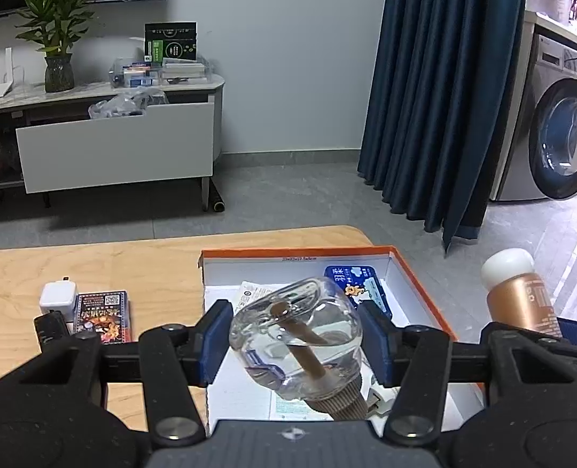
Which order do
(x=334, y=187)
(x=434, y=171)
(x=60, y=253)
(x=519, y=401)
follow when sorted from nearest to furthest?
(x=519, y=401), (x=60, y=253), (x=434, y=171), (x=334, y=187)

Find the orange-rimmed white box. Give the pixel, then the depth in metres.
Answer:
(416,285), 0.420 metres

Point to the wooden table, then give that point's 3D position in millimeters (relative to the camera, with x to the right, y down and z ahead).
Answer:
(29, 276), at (-332, 57, 432)

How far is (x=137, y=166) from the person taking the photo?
1.124m

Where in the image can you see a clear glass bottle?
(295, 341)

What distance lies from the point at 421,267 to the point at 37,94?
1.400 meters

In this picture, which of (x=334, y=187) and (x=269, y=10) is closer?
(x=269, y=10)

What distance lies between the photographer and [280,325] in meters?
0.141

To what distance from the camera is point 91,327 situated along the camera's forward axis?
353 mm

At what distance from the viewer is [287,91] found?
1.651 m

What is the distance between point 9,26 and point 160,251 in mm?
1322

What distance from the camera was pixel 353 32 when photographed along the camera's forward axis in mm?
1574

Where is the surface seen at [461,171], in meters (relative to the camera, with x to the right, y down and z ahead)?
(0.562, -0.202, 1.196)

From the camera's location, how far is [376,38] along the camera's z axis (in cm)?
161.7

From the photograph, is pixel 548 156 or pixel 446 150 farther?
pixel 548 156

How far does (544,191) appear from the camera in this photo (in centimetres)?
139.0

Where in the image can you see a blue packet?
(353,283)

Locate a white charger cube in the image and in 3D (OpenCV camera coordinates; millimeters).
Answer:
(57, 296), at (-246, 69, 369)

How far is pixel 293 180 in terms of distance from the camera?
5.637ft

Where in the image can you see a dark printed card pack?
[104, 315]

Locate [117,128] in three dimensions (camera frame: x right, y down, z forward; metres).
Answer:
(-0.491, -0.298, 1.040)

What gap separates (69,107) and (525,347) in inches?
50.35

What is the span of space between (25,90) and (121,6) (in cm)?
47.9
